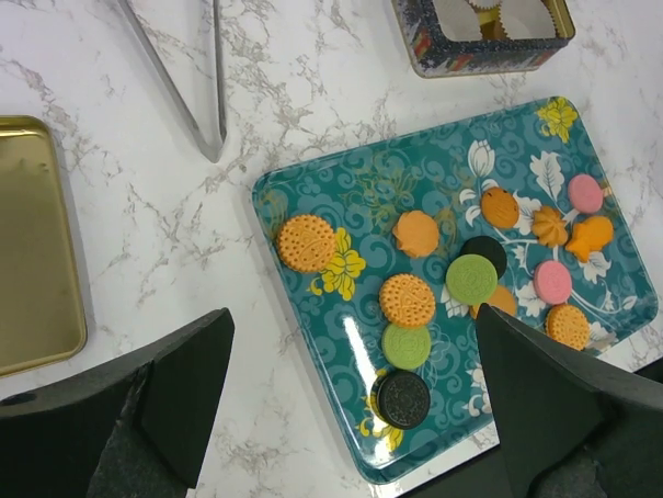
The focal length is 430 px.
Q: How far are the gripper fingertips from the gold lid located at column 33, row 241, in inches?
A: I'd put it at 10.4 inches.
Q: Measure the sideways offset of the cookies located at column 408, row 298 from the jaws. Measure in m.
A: For the cookies located at column 408, row 298: 0.045 metres right.
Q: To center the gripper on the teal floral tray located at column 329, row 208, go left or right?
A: Left!
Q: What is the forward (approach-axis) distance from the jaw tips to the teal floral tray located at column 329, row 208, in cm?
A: Roughly 19.3 centimetres ahead of the tips.
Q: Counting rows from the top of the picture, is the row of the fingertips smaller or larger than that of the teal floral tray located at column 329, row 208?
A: The row number is larger for the fingertips.
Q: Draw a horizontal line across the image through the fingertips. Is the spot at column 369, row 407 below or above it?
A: The spot at column 369, row 407 appears below the fingertips in the image.
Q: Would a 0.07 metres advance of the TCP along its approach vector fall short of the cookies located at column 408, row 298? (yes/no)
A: yes
